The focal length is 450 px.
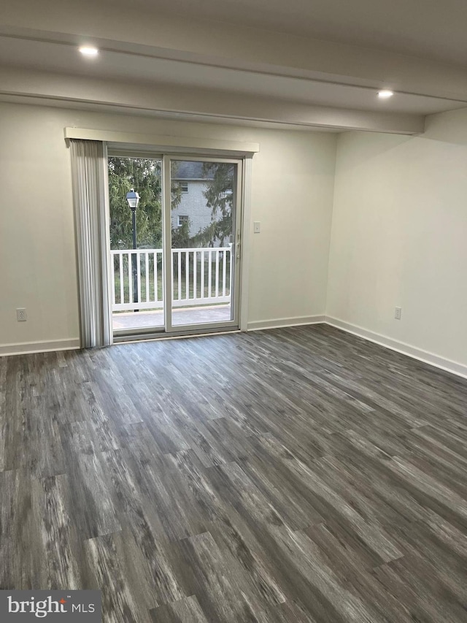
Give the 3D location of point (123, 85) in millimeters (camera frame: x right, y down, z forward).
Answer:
(-837, -1724, 3426)

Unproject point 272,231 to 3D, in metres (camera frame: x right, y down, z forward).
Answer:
(0.48, -0.97, 5.49)

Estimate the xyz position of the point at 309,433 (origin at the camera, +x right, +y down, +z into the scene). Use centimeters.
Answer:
(52, 83, 307)

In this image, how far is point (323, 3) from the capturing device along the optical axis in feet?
7.15

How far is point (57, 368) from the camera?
13.6 ft

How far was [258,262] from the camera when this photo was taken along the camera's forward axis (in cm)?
549

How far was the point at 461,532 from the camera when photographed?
2.15 meters

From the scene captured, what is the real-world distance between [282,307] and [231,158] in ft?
6.31

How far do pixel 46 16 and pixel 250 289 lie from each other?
12.1ft

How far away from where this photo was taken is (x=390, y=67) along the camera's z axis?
9.80 feet

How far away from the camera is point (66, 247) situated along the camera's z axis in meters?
4.52

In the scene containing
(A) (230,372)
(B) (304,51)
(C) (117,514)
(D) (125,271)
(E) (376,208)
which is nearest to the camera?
(C) (117,514)

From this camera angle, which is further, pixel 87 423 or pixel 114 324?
pixel 114 324

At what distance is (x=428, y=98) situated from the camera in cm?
351

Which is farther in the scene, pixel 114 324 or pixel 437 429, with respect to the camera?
pixel 114 324

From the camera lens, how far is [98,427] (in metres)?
3.06

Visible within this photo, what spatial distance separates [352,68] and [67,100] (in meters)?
2.17

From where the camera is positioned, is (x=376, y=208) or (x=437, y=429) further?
(x=376, y=208)

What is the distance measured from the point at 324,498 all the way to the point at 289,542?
0.40m

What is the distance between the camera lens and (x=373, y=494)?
2420 mm

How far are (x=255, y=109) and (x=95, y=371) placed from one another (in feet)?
8.84

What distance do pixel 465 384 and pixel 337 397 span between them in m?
1.27

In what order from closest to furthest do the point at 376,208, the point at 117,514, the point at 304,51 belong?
the point at 117,514 → the point at 304,51 → the point at 376,208
